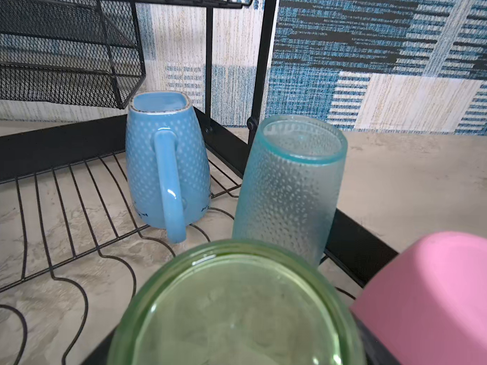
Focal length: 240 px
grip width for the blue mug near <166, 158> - 71 mm
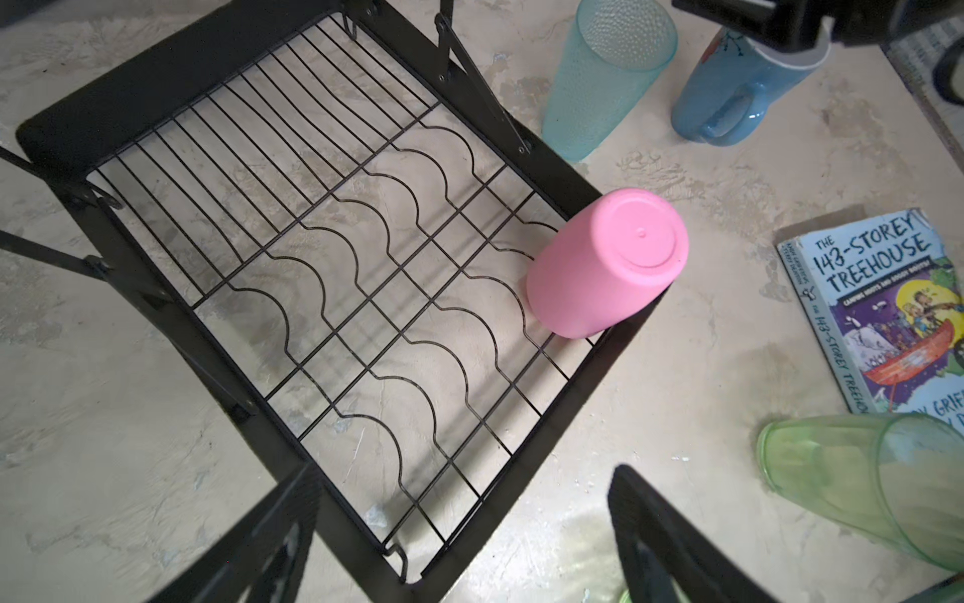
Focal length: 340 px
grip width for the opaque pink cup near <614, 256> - 67 mm
